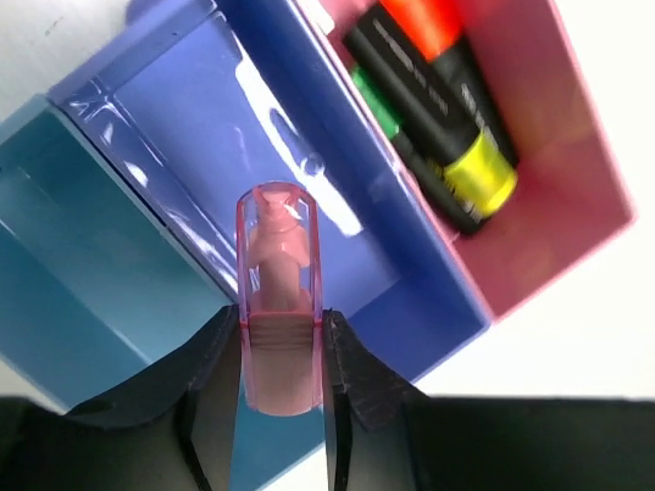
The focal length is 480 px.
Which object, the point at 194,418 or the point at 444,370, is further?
the point at 444,370

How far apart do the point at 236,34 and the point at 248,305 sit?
0.12 meters

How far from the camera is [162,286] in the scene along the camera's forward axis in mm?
231

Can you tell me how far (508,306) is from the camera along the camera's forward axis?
0.20 m

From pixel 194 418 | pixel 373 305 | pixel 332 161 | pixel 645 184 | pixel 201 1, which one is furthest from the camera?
pixel 645 184

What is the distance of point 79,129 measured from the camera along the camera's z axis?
0.14 meters

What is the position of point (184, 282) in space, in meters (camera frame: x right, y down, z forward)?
(-0.071, 0.018, 0.233)

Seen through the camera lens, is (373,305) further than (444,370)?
No

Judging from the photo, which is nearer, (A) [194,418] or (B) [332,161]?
(A) [194,418]

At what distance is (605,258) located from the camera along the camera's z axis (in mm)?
304

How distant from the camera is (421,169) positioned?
0.749 ft

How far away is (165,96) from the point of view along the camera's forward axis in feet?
0.67

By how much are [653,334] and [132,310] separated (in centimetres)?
34.0

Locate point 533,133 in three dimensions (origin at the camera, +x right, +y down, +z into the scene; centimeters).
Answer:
(9.2, -5.0, 22.2)

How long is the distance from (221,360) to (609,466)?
8.3 centimetres

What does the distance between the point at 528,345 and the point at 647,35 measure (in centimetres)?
18.4

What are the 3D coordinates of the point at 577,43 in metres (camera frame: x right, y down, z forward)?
(0.126, -0.102, 0.252)

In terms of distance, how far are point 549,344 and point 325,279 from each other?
0.17m

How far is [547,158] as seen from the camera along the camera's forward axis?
22.5 cm

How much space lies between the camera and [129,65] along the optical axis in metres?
0.16

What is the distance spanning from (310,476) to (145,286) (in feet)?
0.55

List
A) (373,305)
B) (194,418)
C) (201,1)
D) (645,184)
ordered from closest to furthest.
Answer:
1. (194,418)
2. (201,1)
3. (373,305)
4. (645,184)

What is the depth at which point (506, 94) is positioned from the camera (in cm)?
22.0
